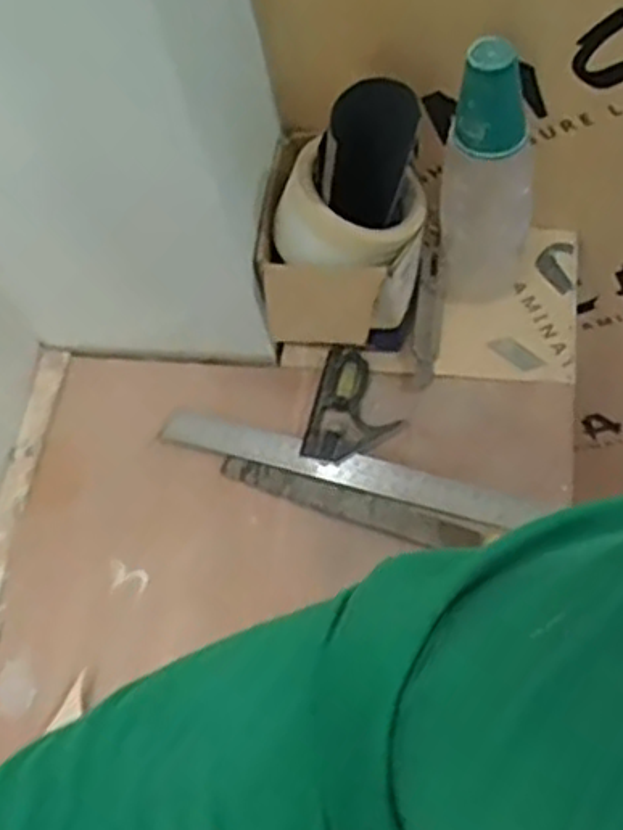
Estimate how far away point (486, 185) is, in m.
0.650
